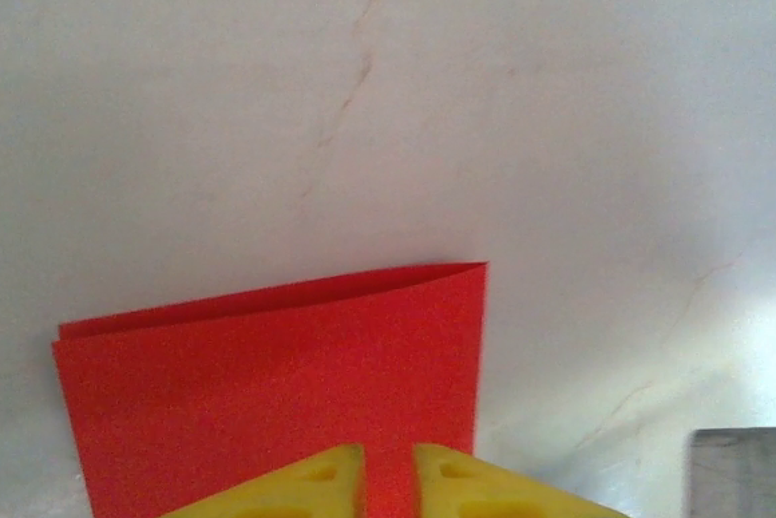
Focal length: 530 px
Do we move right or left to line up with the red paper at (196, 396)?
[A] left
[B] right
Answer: A
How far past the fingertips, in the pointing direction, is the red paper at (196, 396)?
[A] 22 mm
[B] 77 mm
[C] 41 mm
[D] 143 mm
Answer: A
